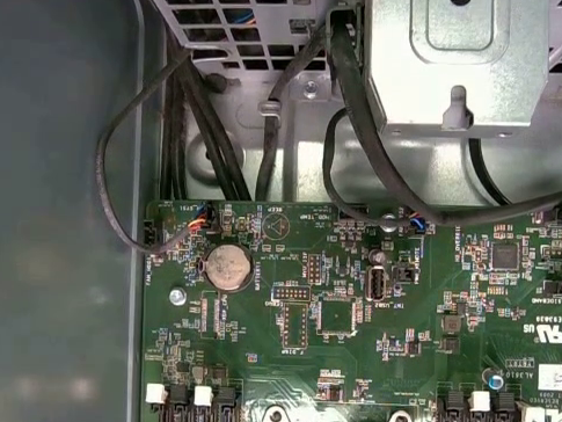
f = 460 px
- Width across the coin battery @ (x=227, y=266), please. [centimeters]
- 2.0 cm
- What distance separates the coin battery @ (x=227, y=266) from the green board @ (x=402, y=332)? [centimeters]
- 8.3 cm
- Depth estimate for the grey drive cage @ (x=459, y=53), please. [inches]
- 4.9 in
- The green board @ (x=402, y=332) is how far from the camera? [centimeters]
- 20.4 cm
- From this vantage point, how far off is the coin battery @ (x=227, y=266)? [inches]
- 7.9 in
